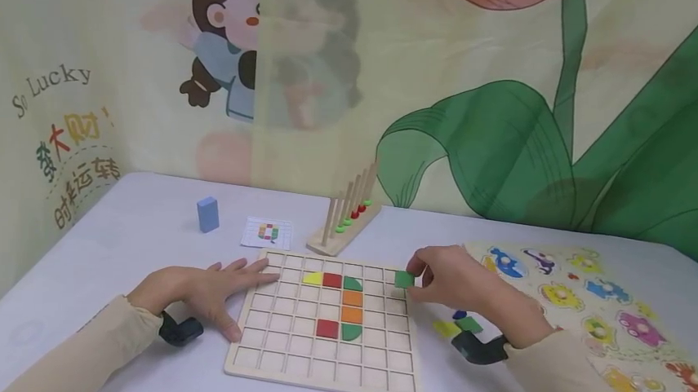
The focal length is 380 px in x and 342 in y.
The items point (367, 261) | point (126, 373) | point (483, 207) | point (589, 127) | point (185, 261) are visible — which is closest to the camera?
point (126, 373)

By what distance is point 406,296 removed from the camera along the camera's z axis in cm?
53.2

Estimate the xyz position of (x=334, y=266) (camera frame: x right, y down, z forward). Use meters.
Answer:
(-0.021, 0.116, 0.562)

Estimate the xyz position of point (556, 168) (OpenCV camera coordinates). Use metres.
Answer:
(0.331, -0.045, 0.698)

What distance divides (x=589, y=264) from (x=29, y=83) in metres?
0.923

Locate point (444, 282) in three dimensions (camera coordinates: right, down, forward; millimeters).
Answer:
(105, 108, 445)

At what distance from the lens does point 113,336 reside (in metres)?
0.318

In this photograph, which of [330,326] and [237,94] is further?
[237,94]

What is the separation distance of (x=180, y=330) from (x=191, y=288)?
54 millimetres

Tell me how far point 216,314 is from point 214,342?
0.121 ft

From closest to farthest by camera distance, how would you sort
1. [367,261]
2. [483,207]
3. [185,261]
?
[185,261], [367,261], [483,207]

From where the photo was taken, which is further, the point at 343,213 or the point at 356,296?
the point at 343,213

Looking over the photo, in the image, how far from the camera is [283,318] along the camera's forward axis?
0.466m

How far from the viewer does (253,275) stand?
50.2 cm

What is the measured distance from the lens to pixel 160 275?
0.372 m

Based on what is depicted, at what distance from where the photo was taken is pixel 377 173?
0.701m

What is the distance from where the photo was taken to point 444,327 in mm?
506

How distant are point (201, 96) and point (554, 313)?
634 millimetres

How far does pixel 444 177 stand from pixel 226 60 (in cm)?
41.7

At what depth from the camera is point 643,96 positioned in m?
0.625

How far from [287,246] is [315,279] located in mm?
87

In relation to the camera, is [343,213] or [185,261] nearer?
[185,261]

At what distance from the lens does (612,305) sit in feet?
1.945
